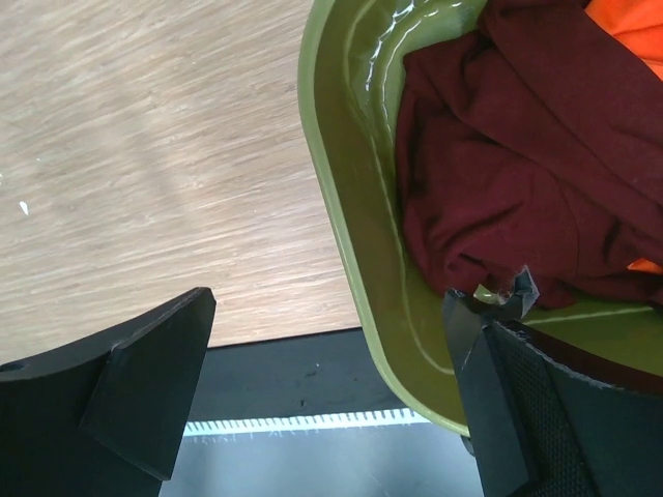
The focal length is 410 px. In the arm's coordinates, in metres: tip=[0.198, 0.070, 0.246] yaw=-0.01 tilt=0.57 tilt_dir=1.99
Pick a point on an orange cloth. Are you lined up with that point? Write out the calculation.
Orange cloth: at (634, 21)
Going straight down, the gripper lands at: (375, 216)
Gap right in the picture ≈ 0.142 m
Gap up in the picture ≈ 0.114 m
Picture right, in the arm's axes = (cos(yaw), sin(yaw)) = (cos(-0.01), sin(-0.01)) = (1.000, -0.010)
Picture up, in the arm's axes = (-sin(yaw), cos(yaw)) = (0.010, 1.000)
Move = gap right × picture right + gap up × picture up = 0.142 × (1.000, -0.010) + 0.114 × (0.010, 1.000) = (0.143, 0.113) m
Target = tip + move = (0.198, 0.070) + (0.143, 0.113) = (0.341, 0.183) m
Distance to move = √(0.143² + 0.113²) = 0.182 m
Lined up (within 0.02 m)? 0.182 ≥ 0.02, so no
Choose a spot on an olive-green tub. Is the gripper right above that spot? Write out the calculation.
Olive-green tub: at (355, 41)
Going straight down, the gripper lands at: (375, 216)
Gap right in the picture ≈ -0.021 m
Gap up in the picture ≈ 0.100 m
Picture right, in the arm's axes = (cos(yaw), sin(yaw)) = (cos(-0.01), sin(-0.01)) = (1.000, -0.010)
Picture up, in the arm's axes = (-sin(yaw), cos(yaw)) = (0.010, 1.000)
Move = gap right × picture right + gap up × picture up = -0.021 × (1.000, -0.010) + 0.100 × (0.010, 1.000) = (-0.020, 0.100) m
Target = tip + move = (0.198, 0.070) + (-0.020, 0.100) = (0.178, 0.170) m
Distance to move = √((-0.020)² + 0.100²) = 0.102 m
Lined up (within 0.02 m)? 0.102 ≥ 0.02, so no
